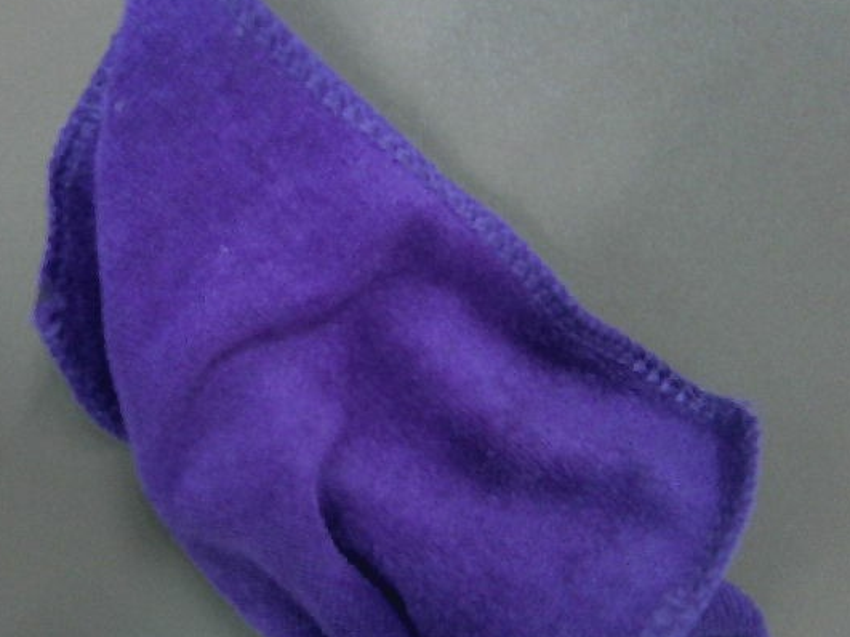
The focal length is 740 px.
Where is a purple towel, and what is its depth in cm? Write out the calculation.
Location: (437, 479)
Edge pixels: (228, 598), (526, 246)
Size in the image = sqrt((526 - 228)^2 + (598 - 246)^2) = 461 px
Actual size: about 9.2 cm
Distance = focal length * actual size / size in the image = 740 * 9.2 / 461 = 14.8 cm
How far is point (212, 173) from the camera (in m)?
0.144
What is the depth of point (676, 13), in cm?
15.5
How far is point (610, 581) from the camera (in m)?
0.139
